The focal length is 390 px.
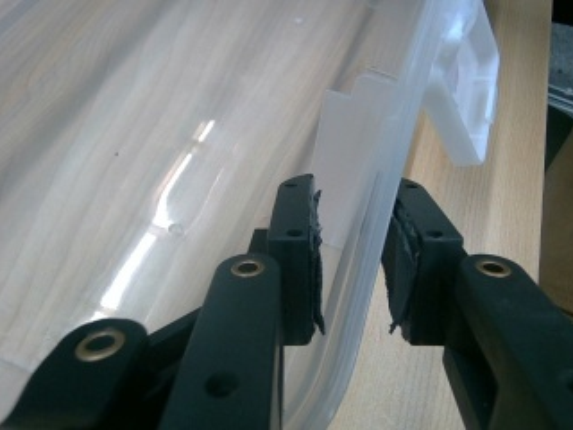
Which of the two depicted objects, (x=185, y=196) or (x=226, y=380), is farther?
(x=185, y=196)

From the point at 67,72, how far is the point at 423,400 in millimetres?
245

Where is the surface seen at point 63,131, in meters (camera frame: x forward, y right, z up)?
(0.205, -0.112, 0.042)

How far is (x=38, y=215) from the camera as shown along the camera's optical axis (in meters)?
0.184

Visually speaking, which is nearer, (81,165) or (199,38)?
(81,165)

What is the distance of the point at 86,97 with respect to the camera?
216 millimetres

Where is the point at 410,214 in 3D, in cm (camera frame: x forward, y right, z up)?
(8.7, 2.9, 0.0)

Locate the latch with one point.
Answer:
(466, 92)

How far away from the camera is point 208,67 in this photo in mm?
230

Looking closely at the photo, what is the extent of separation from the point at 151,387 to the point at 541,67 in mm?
297

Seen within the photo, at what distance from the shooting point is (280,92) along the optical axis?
0.735 ft

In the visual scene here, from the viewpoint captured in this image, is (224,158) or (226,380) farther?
(224,158)

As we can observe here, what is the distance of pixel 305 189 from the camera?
10.7 centimetres

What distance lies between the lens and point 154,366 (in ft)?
0.221

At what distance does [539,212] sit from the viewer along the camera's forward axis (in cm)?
19.7

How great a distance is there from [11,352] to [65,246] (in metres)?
0.045

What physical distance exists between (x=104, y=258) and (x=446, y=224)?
14.8cm

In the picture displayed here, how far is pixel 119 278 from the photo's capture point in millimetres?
172
